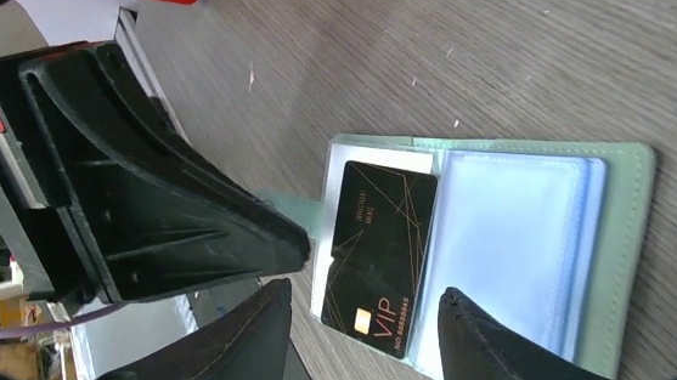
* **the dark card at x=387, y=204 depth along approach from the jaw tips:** 7.1 cm
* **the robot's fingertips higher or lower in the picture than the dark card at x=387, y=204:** lower
